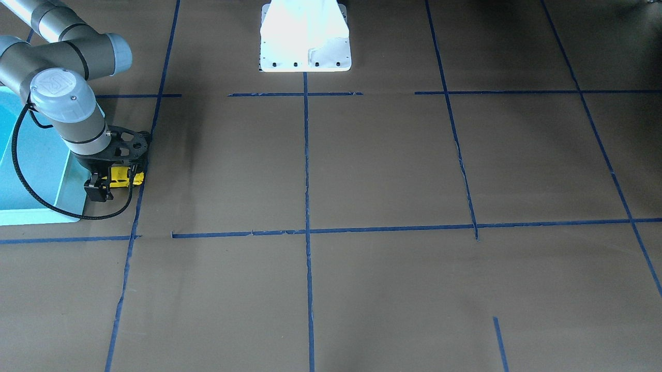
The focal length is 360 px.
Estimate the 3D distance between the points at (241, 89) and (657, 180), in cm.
112.9
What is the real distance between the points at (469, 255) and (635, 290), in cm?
37.8
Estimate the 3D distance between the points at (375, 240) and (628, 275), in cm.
58.5
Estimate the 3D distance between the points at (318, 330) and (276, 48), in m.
0.776
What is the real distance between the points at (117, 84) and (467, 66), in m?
0.997
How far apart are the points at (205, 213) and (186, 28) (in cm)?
60.4
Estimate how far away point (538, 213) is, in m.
0.880
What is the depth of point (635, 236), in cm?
86.5
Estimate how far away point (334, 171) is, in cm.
89.8
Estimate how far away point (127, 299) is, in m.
0.755
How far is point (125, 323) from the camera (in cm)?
74.0
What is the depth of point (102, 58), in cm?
67.0
